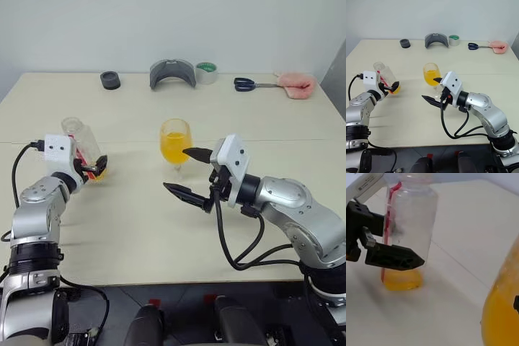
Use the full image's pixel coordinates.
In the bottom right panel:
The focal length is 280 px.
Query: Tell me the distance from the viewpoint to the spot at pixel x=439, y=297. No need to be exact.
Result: 0.38 m
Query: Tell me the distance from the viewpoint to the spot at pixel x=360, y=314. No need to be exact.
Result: 0.32 m
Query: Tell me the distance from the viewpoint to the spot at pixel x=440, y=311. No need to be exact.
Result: 0.35 m
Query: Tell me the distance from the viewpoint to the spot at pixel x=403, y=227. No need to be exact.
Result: 0.33 m
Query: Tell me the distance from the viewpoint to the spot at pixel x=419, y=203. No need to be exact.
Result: 0.32 m
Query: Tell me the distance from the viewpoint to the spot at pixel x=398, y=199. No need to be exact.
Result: 0.31 m
